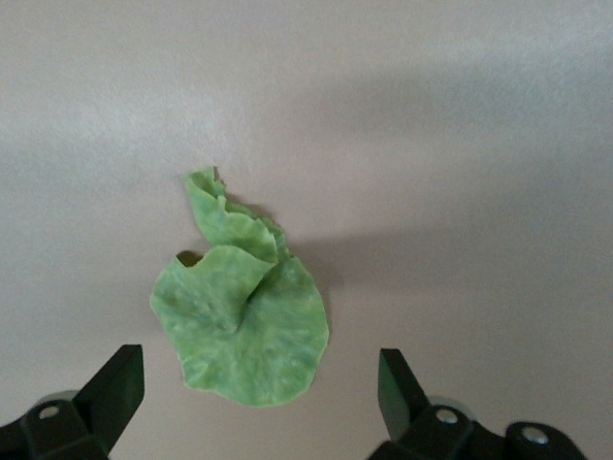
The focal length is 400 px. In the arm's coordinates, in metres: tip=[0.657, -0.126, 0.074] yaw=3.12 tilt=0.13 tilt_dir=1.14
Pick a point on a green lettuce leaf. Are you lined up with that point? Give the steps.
Green lettuce leaf: pixel (240, 313)
Spot straight below the gripper: (275, 297)
Error right in the picture ≈ -0.021 m
Error up in the picture ≈ -0.009 m
Picture right, in the arm's axes = (cos(yaw), sin(yaw)) = (cos(3.12), sin(3.12)) = (-1.000, 0.022)
Picture up, in the arm's axes = (-sin(yaw), cos(yaw)) = (-0.022, -1.000)
Move = error right · picture right + error up · picture up = -0.021 · (-1.000, 0.022) + (-0.009) · (-0.022, -1.000) = (0.021, 0.009) m
Goal = tip + move = (0.657, -0.126) + (0.021, 0.009) = (0.678, -0.117) m
Distance to move = √(0.021² + 0.009²) = 0.023 m
Lined up (within 0.02 m)? 0.023 ≥ 0.02, so no
